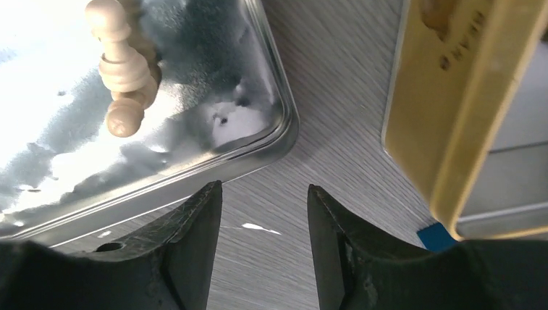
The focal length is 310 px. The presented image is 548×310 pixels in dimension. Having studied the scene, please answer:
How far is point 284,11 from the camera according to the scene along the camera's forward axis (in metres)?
0.118

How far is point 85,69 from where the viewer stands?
118 millimetres

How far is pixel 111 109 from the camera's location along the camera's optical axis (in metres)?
0.115

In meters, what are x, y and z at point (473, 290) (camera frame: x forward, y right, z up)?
(0.034, 0.022, -0.015)

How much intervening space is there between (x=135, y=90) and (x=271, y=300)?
7.88 inches

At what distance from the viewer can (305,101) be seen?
0.471 ft

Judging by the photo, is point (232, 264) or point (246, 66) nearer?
point (246, 66)

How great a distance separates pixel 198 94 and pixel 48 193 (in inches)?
3.64

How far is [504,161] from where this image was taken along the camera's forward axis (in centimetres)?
18.1

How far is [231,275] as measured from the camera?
219 mm

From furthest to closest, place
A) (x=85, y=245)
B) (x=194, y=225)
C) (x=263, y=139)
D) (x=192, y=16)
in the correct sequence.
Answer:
(x=85, y=245) → (x=263, y=139) → (x=192, y=16) → (x=194, y=225)

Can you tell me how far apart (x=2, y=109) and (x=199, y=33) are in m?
0.085

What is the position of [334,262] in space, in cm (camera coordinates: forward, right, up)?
(8.4, 1.6, -2.9)

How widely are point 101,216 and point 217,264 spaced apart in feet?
0.261

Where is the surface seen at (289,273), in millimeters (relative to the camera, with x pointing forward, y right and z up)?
(230, 11, -87)

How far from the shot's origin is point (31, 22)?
0.105m

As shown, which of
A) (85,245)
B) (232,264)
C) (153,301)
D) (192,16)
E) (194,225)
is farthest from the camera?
(232,264)

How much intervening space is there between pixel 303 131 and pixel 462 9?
8.0cm

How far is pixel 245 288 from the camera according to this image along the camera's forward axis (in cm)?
23.3

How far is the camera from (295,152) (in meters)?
0.160

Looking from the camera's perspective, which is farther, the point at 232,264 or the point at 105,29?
the point at 232,264

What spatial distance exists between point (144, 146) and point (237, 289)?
0.140 m

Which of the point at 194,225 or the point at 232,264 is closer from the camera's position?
the point at 194,225
